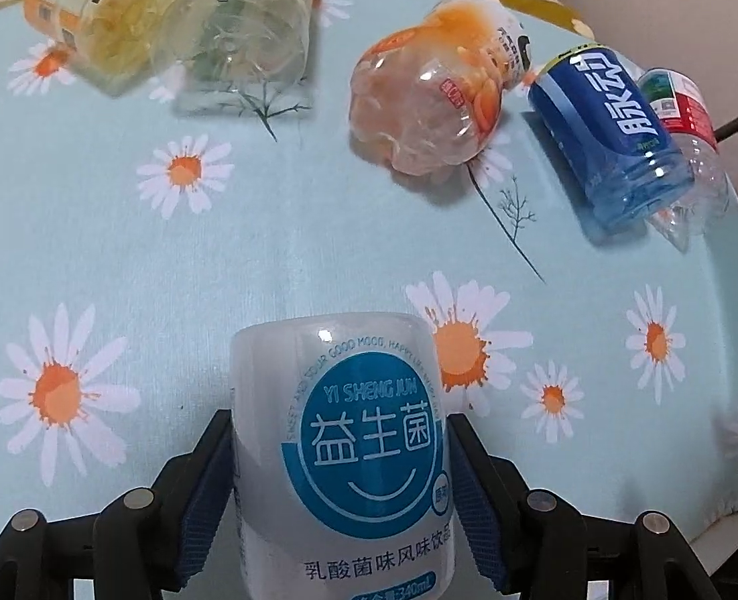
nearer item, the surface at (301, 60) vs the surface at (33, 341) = The surface at (33, 341).
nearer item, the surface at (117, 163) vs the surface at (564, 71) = The surface at (117, 163).
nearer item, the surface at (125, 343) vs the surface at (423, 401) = The surface at (423, 401).
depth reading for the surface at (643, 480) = 6.6 in.
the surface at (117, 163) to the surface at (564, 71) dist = 8.5 in.
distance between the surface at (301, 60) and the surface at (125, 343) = 5.5 in.
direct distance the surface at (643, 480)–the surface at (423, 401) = 6.8 in.
